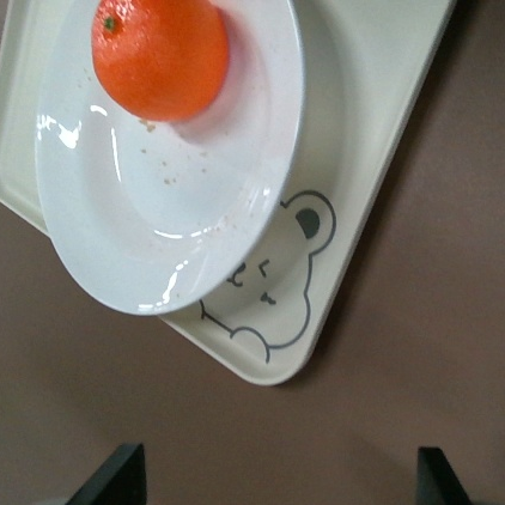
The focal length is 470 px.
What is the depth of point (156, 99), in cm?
24.8
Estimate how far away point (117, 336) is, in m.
0.340
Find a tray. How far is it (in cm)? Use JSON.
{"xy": [373, 131], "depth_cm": 23.3}
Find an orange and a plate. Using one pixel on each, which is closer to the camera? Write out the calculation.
Orange: at (162, 53), depth ≈ 23.4 cm
Plate: at (171, 241), depth ≈ 29.6 cm
Comparison: 23.4 < 29.6
Answer: orange
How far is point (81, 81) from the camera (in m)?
0.329
